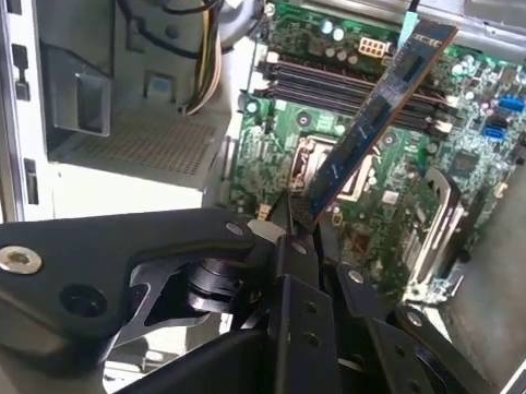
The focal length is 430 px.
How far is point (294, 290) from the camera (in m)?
0.093
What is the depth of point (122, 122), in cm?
29.9
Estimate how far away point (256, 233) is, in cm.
12.2
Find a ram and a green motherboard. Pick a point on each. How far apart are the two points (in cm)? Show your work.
Ram: at (378, 112), depth ≈ 13.8 cm
Green motherboard: at (465, 141), depth ≈ 36.9 cm
Gap across the image ≈ 13.0 cm
Depth gap = 36.9 - 13.8 = 23.1 cm
Total distance = sqrt(gap across the image^2 + depth gap^2) = sqrt(13.0^2 + 23.1^2) = 26.5 cm
